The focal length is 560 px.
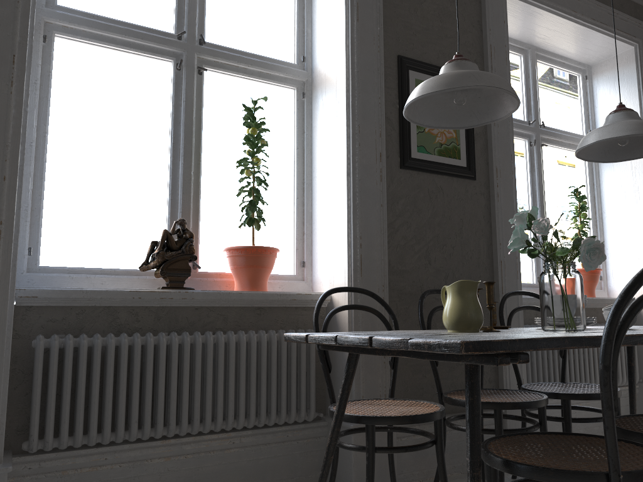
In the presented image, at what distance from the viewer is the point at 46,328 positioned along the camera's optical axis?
215cm

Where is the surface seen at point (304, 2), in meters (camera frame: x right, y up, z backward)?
(-0.23, 1.35, -3.15)

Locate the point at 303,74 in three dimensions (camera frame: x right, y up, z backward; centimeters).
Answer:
(-23, 92, -307)

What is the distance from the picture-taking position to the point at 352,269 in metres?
2.62

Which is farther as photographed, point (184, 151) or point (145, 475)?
point (184, 151)

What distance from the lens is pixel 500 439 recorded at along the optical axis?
153cm

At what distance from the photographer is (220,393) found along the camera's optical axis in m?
2.36

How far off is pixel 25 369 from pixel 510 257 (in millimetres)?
2426

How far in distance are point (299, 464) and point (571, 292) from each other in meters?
1.55

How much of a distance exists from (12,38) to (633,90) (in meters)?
3.97

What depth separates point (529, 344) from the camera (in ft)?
4.23

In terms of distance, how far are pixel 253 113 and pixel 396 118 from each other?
0.73 m

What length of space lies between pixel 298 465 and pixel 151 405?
2.56 ft

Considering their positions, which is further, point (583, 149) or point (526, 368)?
point (526, 368)

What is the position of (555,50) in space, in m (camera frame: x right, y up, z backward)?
(1.58, 1.43, -4.19)

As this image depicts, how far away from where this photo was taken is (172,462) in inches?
90.6

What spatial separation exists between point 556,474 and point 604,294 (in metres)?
3.33

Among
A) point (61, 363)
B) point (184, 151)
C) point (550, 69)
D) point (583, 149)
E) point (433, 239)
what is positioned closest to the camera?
point (61, 363)

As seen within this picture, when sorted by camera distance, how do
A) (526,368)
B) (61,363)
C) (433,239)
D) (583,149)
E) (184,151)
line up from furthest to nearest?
1. (526,368)
2. (433,239)
3. (184,151)
4. (583,149)
5. (61,363)

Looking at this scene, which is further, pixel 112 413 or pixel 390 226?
pixel 390 226

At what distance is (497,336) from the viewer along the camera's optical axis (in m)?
1.37

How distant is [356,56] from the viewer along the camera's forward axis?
109 inches

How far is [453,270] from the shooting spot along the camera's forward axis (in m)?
2.96
